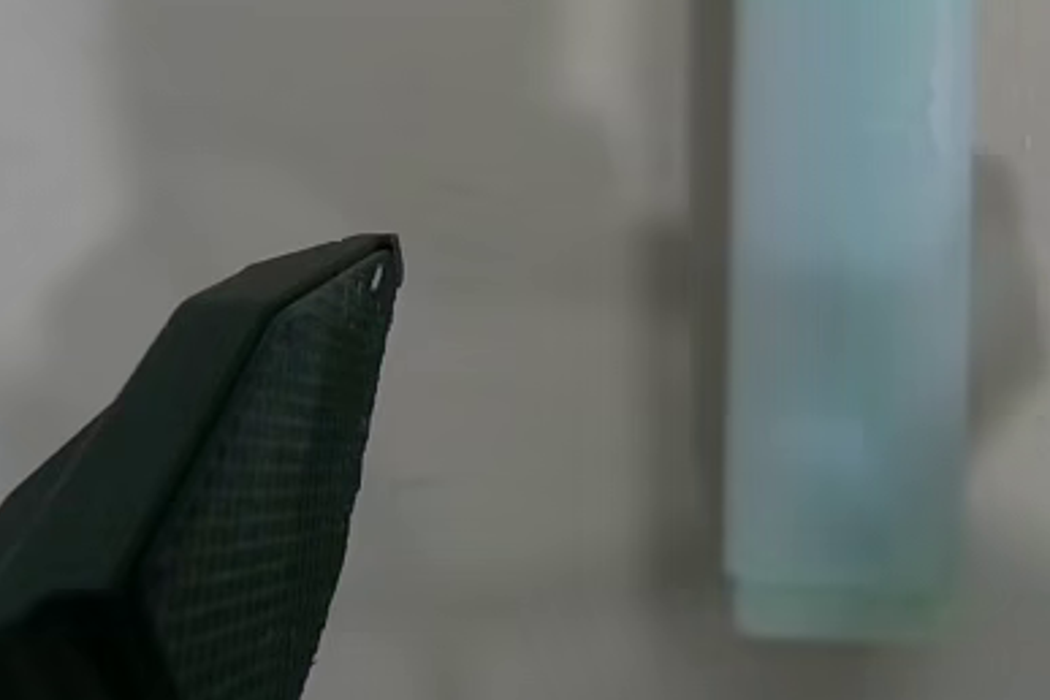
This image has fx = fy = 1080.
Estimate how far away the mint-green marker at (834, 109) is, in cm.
11.3
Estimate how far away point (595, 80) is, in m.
0.13
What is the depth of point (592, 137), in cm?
13.1
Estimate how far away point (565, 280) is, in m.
0.13
